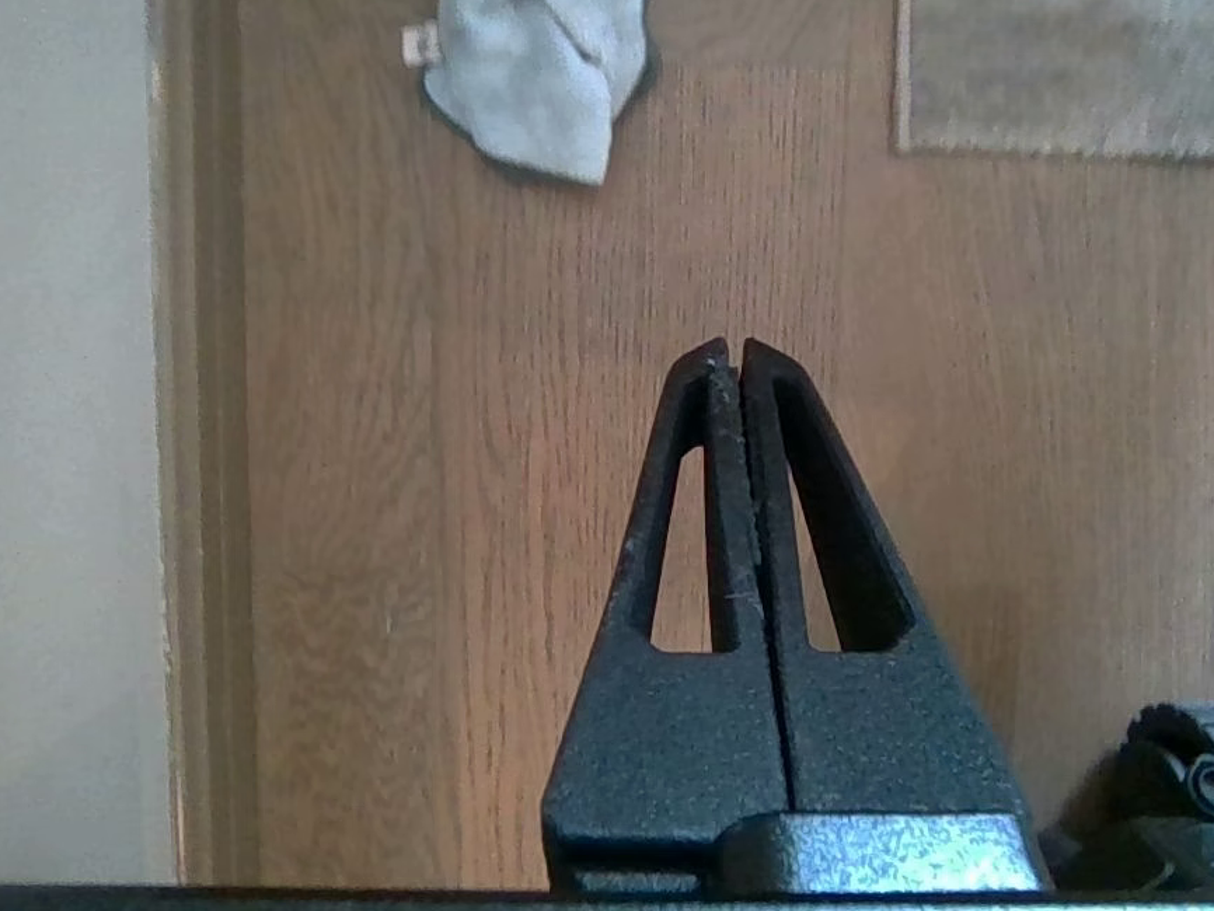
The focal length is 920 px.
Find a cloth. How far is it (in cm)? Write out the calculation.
Position in the image: (547, 53)
Endpoints: (437, 4), (636, 92)
Apparent size = √((636 − 437)² + (92 − 4)²) = 218 px
Physical size ≈ 11.9 cm
Distance from the camera = focal length × physical size / apparent size = 920 × 11.9 / 218 = 50.2 cm
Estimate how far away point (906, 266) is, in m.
0.570
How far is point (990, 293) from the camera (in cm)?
57.2
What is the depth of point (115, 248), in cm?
45.5
